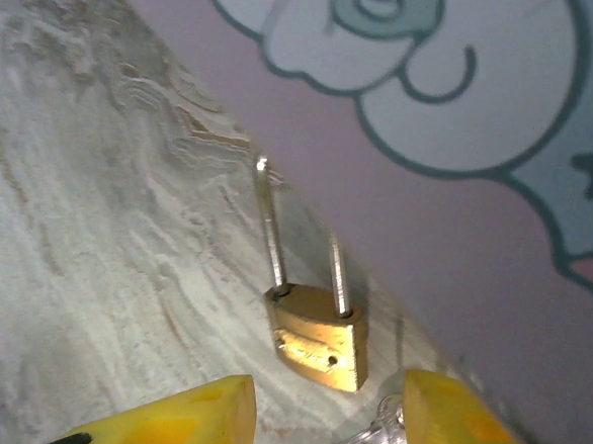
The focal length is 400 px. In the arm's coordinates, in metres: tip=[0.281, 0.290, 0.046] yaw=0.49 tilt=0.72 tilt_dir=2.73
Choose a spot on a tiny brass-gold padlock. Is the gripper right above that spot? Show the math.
Tiny brass-gold padlock: pixel (320, 345)
Where the gripper would land: (357, 378)
Gap right in the picture ≈ -0.009 m
Gap up in the picture ≈ 0.009 m
Picture right, in the arm's axes = (cos(yaw), sin(yaw)) = (cos(0.49), sin(0.49)) = (0.882, 0.471)
Picture up, in the arm's axes = (-sin(yaw), cos(yaw)) = (-0.471, 0.882)
Move = gap right × picture right + gap up × picture up = -0.009 × (0.882, 0.471) + 0.009 × (-0.471, 0.882) = (-0.012, 0.004) m
Goal = tip + move = (0.281, 0.290) + (-0.012, 0.004) = (0.269, 0.294) m
Length of the move = √((-0.012)² + 0.004²) = 0.013 m
Lined up (within 0.02 m)? 0.013 < 0.02, so yes
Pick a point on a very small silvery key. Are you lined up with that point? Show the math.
Very small silvery key: pixel (372, 431)
Where the gripper would land: (357, 378)
Gap right in the picture ≈ -0.003 m
Gap up in the picture ≈ -0.020 m
Picture right, in the arm's axes = (cos(yaw), sin(yaw)) = (cos(0.49), sin(0.49)) = (0.882, 0.471)
Picture up, in the arm's axes = (-sin(yaw), cos(yaw)) = (-0.471, 0.882)
Move = gap right × picture right + gap up × picture up = -0.003 × (0.882, 0.471) + (-0.020) × (-0.471, 0.882) = (0.007, -0.019) m
Goal = tip + move = (0.281, 0.290) + (0.007, -0.019) = (0.288, 0.271) m
Length of the move = √(0.007² + (-0.019)²) = 0.02025 m
Lined up (within 0.02 m)? 0.02025 ≥ 0.02, so no
